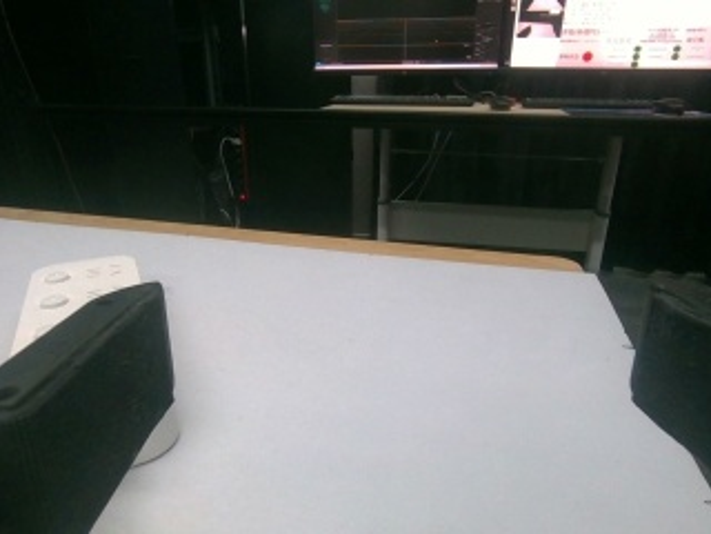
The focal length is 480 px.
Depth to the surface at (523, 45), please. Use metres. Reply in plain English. The surface at (523, 45) has a depth from the camera of 1.591 metres.
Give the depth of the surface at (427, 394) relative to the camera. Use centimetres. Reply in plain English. Measured from the camera, the surface at (427, 394) is 26.5 centimetres away.
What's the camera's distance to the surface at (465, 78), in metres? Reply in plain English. The surface at (465, 78) appears at a camera distance of 1.686 metres.
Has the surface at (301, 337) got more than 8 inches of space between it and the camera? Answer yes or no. Yes
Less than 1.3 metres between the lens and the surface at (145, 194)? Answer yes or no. No
